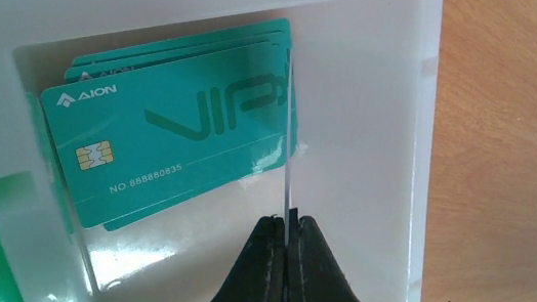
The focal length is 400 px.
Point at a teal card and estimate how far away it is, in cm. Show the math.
Location: (151, 137)
Edge pixels: (61, 163), (286, 113)
Apparent span = sqrt((286 - 61)^2 + (163 - 113)^2) = 230 px
Physical span: about 9.0 cm
Depth = focal length * physical span / apparent span = 400 * 9.0 / 230 = 15.7 cm
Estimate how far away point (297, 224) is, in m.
0.087
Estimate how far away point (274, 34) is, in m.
0.168
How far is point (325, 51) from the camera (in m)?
0.157
